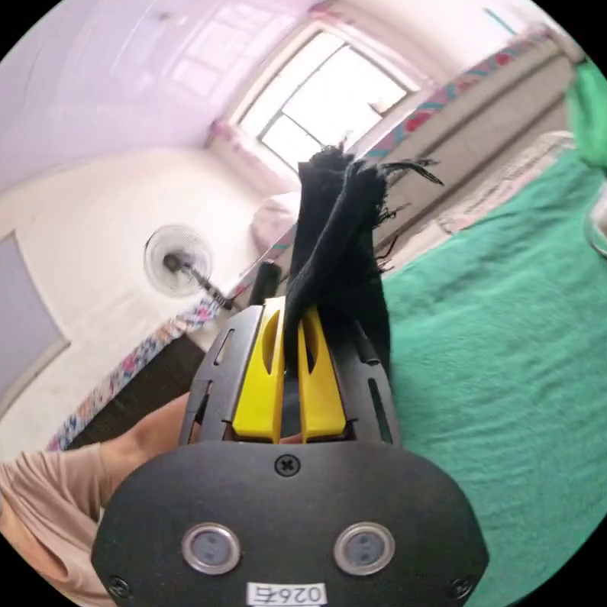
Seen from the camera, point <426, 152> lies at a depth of 1033 mm.
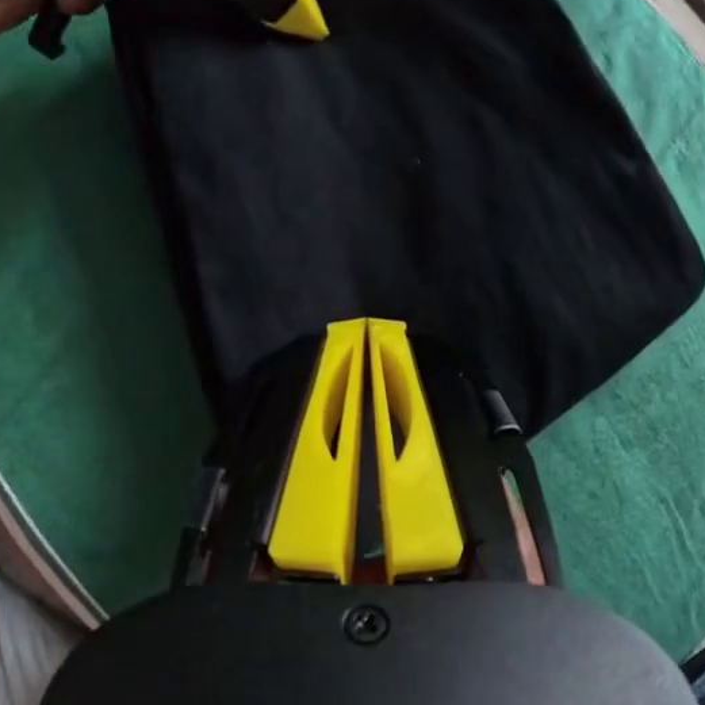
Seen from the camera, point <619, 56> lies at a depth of 308 mm.
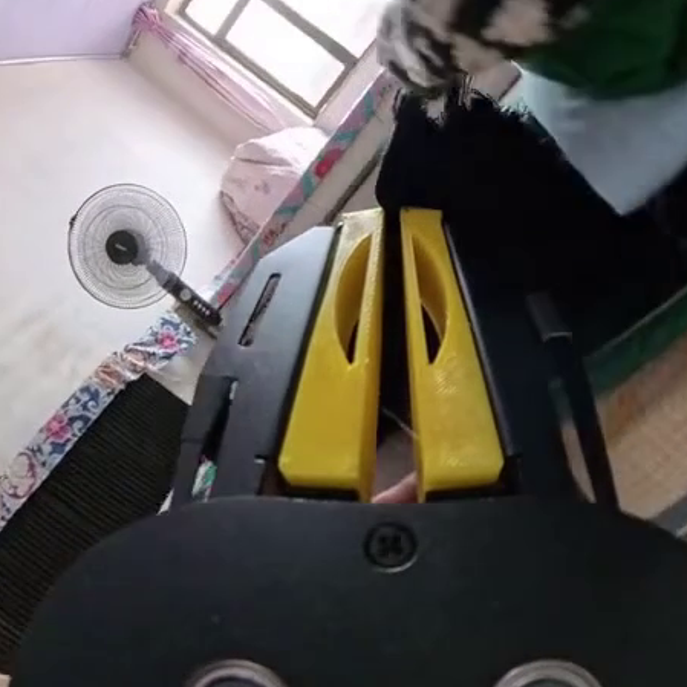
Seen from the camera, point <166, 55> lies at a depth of 3956 mm.
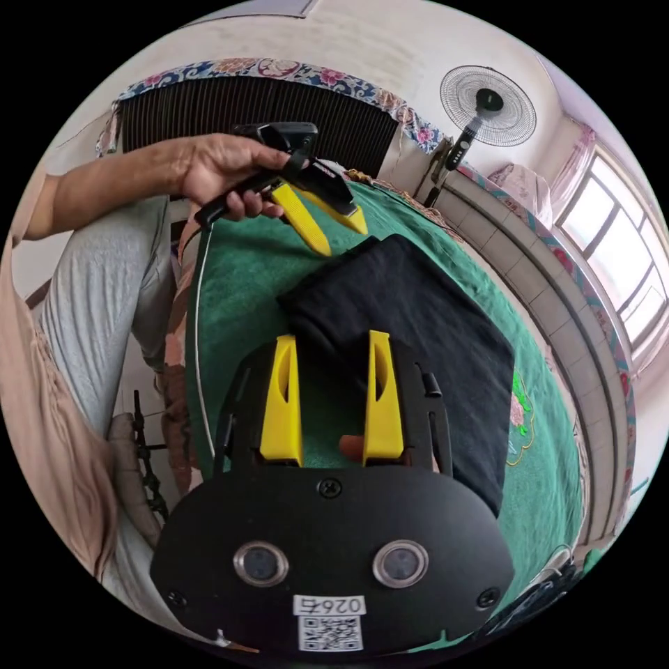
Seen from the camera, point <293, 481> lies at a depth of 49 mm.
